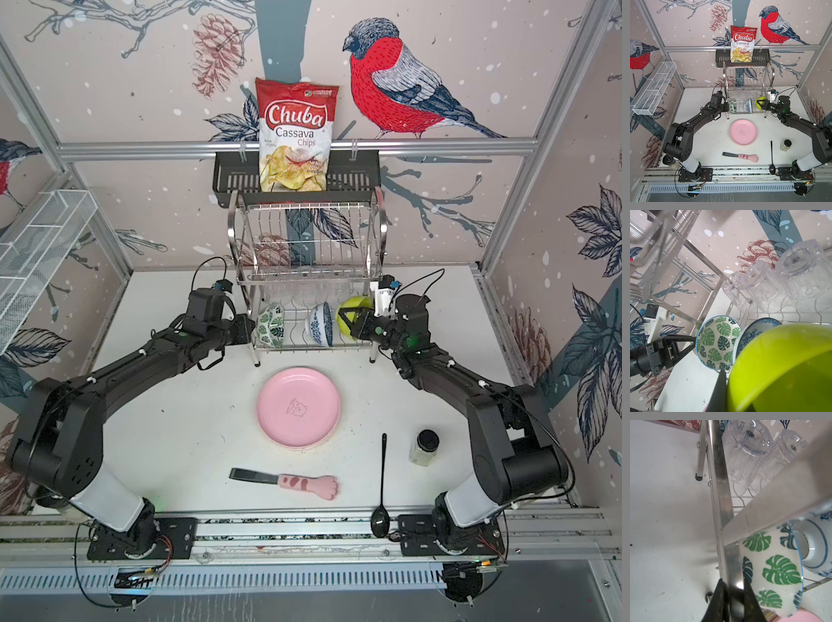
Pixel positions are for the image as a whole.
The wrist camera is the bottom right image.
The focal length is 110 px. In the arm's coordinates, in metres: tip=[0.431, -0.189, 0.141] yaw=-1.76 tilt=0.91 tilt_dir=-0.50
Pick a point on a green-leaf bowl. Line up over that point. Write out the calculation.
Green-leaf bowl: at (772, 568)
Going straight down, the gripper lands at: (705, 575)
Gap right in the picture ≈ 0.027 m
Gap up in the picture ≈ 0.011 m
Picture right, in the arm's axes = (cos(yaw), sin(yaw)) = (cos(-1.76), sin(-1.76)) = (-0.188, -0.982)
Picture up, in the arm's axes = (-sin(yaw), cos(yaw)) = (0.982, -0.188)
Move = gap right × picture right + gap up × picture up = 0.027 × (-0.188, -0.982) + 0.011 × (0.982, -0.188) = (0.006, -0.029) m
Target = tip + move = (0.431, -0.189) + (0.006, -0.029) = (0.437, -0.218) m
Length of the move = √(0.006² + (-0.029)²) = 0.030 m
Lined up before the move (within 0.02 m)? 0.030 ≥ 0.02, so no
